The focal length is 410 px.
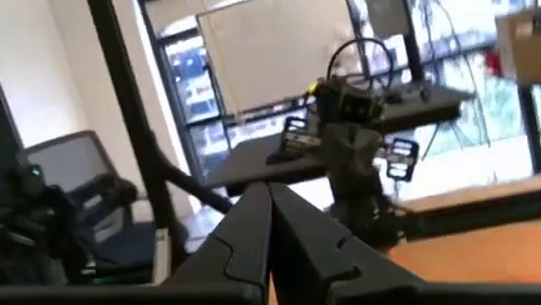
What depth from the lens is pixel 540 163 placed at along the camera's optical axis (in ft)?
8.445

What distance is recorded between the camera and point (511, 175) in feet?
9.553

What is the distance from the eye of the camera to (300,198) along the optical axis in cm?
9.6

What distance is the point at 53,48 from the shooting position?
10.417 feet

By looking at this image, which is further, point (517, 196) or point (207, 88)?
point (207, 88)

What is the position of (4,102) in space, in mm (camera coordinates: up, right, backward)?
(307, -1643, -2355)

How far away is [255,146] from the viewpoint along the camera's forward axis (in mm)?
1587

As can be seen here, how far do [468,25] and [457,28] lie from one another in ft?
0.272

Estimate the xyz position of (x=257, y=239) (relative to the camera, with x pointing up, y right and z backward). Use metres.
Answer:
(-0.015, -0.002, -0.074)

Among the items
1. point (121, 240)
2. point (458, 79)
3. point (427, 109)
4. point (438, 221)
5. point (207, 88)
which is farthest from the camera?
point (207, 88)

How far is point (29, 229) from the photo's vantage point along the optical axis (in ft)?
2.477

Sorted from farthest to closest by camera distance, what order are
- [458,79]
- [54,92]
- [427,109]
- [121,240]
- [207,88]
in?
[207,88] > [458,79] > [54,92] > [121,240] > [427,109]

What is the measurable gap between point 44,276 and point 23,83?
97.85 inches

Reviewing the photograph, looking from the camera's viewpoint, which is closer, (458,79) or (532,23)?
(532,23)

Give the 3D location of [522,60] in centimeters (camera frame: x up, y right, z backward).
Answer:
(47.0, 127.6, -216.2)

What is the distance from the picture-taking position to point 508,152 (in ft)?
10.440

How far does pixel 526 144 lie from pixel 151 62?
298.7 cm

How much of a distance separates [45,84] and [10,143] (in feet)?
2.735

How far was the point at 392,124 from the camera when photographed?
113.2 centimetres

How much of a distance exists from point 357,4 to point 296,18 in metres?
0.544

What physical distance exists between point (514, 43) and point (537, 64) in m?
0.154

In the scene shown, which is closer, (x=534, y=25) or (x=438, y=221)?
(x=438, y=221)

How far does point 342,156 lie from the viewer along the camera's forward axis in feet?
1.774
